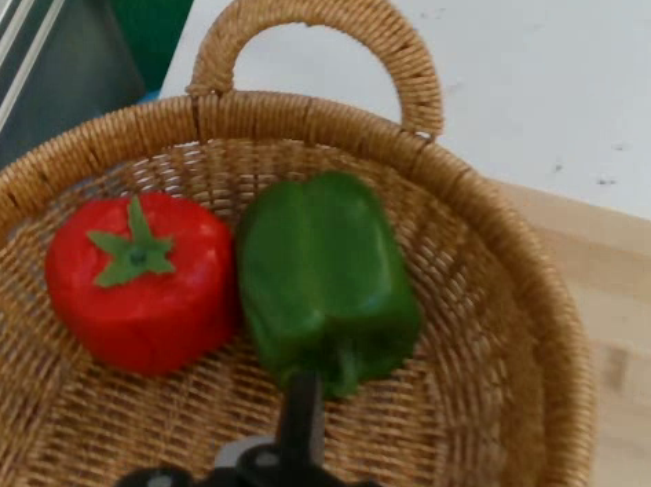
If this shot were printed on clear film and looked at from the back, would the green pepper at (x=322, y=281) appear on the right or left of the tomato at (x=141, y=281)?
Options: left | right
left

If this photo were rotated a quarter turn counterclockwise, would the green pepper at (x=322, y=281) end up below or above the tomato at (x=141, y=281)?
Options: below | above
above

